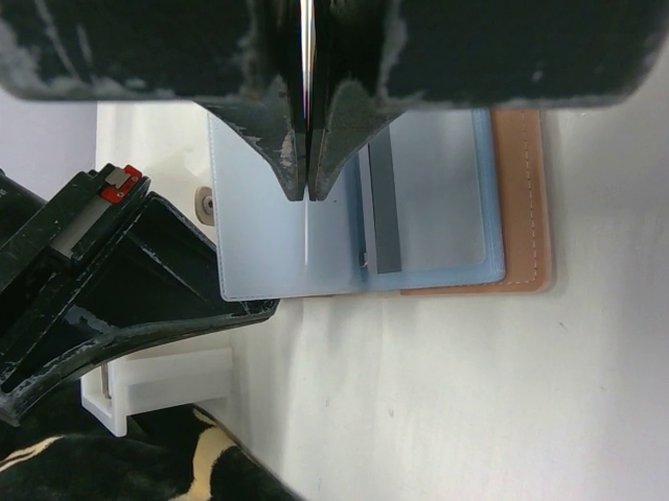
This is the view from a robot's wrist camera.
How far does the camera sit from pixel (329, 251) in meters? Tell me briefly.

Close to 0.194 metres.

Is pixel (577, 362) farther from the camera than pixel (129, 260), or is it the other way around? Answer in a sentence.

The farther one is pixel (129, 260).

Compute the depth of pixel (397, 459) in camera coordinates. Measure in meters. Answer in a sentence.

I'd estimate 0.185 metres.

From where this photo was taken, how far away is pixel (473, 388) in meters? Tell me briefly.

Roughly 0.158 metres from the viewpoint.

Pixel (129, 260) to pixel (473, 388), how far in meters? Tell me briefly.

Roughly 0.146 metres.

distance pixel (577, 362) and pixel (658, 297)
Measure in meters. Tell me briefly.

roughly 0.027 metres

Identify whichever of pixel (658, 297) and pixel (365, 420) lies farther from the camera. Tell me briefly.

Pixel (365, 420), by depth.

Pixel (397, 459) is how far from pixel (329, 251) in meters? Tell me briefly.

roughly 0.090 metres

